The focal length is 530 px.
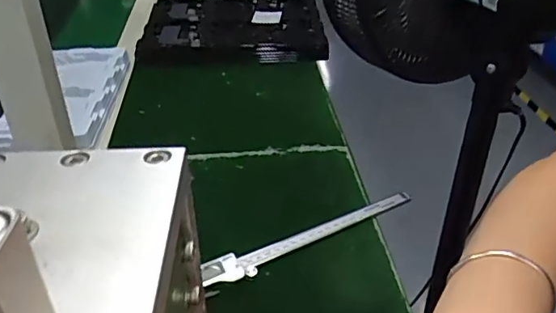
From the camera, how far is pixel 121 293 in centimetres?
14.8

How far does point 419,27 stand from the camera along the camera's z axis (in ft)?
1.958

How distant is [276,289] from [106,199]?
0.309 m

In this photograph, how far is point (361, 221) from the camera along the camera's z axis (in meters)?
0.543

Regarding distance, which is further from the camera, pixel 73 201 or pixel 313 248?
pixel 313 248

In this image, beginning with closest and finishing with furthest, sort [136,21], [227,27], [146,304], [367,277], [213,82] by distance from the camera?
[146,304], [367,277], [213,82], [227,27], [136,21]

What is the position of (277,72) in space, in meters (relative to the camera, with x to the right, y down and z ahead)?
(0.000, -0.145, 0.925)

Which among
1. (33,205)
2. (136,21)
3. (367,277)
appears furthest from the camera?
(136,21)

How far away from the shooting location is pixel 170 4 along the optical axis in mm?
1046

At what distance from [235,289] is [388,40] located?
0.340 m

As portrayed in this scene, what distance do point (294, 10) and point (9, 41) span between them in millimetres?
712

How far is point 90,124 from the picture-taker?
654 millimetres

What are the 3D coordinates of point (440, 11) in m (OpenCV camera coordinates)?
(0.176, -0.156, 0.572)

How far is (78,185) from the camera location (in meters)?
0.188

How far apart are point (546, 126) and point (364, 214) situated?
2079 millimetres

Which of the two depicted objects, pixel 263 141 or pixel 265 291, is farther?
pixel 263 141

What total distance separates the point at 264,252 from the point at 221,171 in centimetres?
15.4

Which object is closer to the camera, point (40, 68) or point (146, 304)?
point (146, 304)

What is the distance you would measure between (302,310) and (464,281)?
0.629ft

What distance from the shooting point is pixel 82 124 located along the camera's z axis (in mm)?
662

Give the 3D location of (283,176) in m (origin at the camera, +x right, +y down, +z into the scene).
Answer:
(0.007, 0.025, 0.654)

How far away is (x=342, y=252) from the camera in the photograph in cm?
50.8

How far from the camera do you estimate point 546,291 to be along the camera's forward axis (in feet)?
0.899
